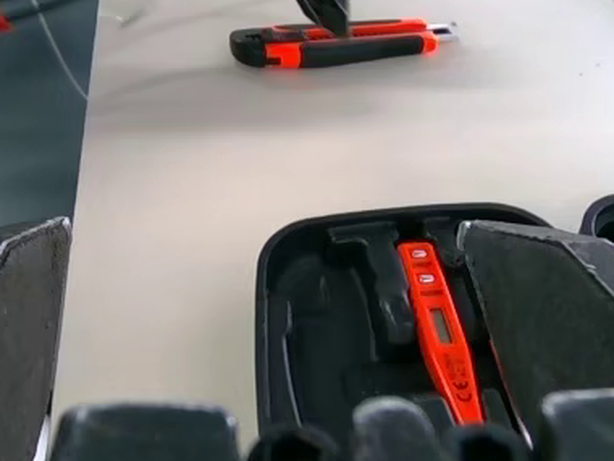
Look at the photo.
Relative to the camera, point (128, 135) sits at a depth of 37.1 cm.
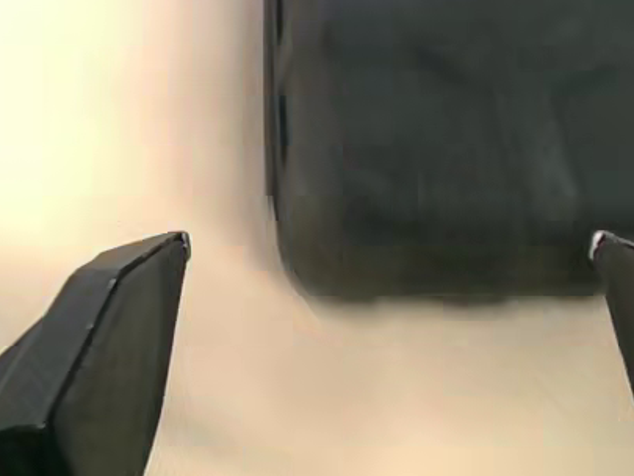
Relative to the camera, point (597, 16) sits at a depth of 20.4 cm.
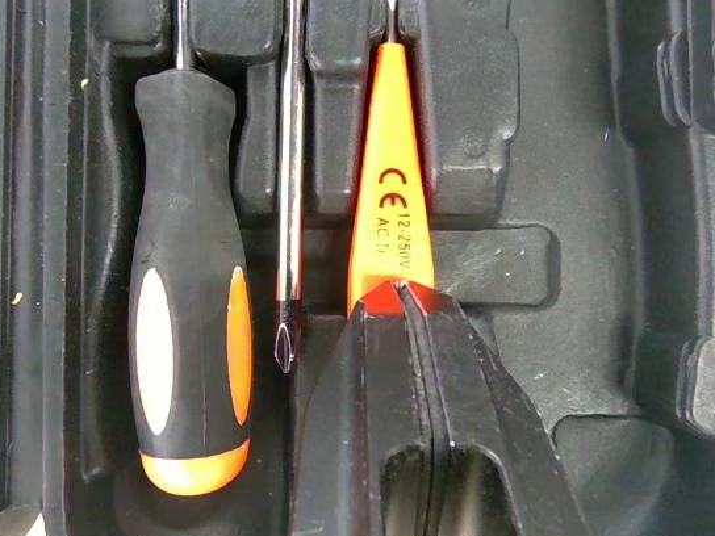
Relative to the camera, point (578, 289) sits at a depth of 11.7 cm.
